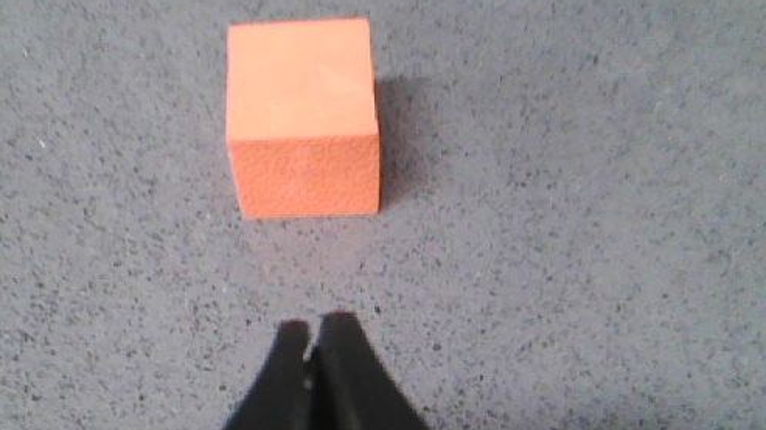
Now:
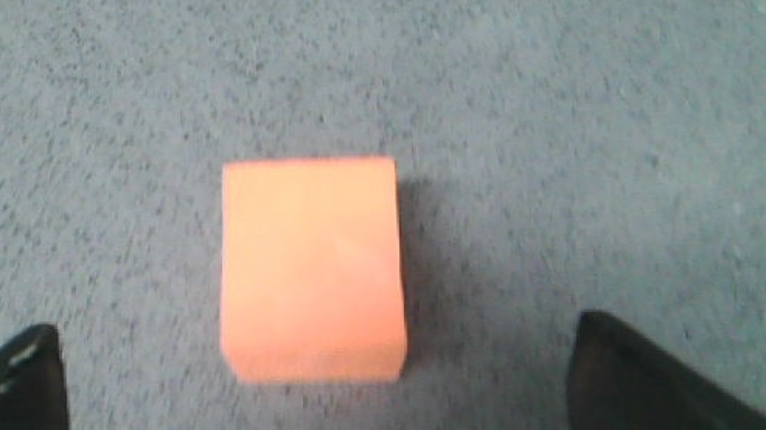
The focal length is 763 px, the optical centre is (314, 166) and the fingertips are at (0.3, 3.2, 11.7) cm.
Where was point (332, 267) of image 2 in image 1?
[317, 88]
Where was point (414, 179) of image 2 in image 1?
[391, 77]
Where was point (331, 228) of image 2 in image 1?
[317, 63]
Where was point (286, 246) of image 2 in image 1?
[280, 74]
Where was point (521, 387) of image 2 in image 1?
[484, 218]
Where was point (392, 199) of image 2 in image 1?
[367, 44]
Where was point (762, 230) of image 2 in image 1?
[689, 103]
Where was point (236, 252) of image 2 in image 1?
[239, 79]
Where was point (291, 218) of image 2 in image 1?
[284, 57]
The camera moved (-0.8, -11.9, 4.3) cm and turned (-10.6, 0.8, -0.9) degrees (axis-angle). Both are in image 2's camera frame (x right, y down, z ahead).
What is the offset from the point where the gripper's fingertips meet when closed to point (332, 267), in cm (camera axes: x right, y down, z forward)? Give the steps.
Match in image 1: (317, 88)
Lens distortion: small
Corrected for the turn = (317, 88) rotated by (10.6, -0.8, 0.9) degrees = (309, -59)
Parallax in y = -59 − 267 = -326 px
Pixels from centre = -59 − 166 = -225 px
Depth = (focal length × move down − pixels from centre × move ahead) ÷ parallax = (763 × (-11.9) − (-225) × 4.3) ÷ (-326) = (-9079.7 − (-967.5)) ÷ (-326) = -8112.2 ÷ (-326) = 24.9 cm
Right of the camera = (x − centre x) × depth ÷ focal length = (332 − 314) × 24.9 ÷ 763 = 0.6 cm
Down from the camera = (y − centre y) × depth ÷ focal length = (267 − 166) × 24.9 ÷ 763 = 3.3 cm
Offset = (right, down, depth) − fingertips = (0.6, 3.3, 24.9) − (0.3, 3.2, 11.7) = (0.3, 0.1, 13.2) cm
Is that point where the fingertips would close? no
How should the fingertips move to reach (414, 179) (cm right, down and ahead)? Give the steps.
Match in image 1: (391, 77)
Lens distortion: small
Corrected for the turn = (391, 77) rotated by (10.6, -0.8, 0.9) degrees = (386, -70)
Parallax in y = -70 − 179 = -249 px
Pixels from centre = -70 − 166 = -236 px
Depth = (focal length × move down − pixels from centre × move ahead) ÷ parallax = (763 × (-11.9) − (-236) × 4.3) ÷ (-249) = (-9079.7 − (-1014.8)) ÷ (-249) = -8064.9 ÷ (-249) = 32.4 cm
Right of the camera = (x − centre x) × depth ÷ focal length = (414 − 314) × 32.4 ÷ 763 = 4.2 cm
Down from the camera = (y − centre y) × depth ÷ focal length = (179 − 166) × 32.4 ÷ 763 = 0.6 cm
Offset = (right, down, depth) − fingertips = (4.2, 0.6, 32.4) − (0.3, 3.2, 11.7) = (3.9, -2.6, 20.7) cm
Is that point where the fingertips would close? no
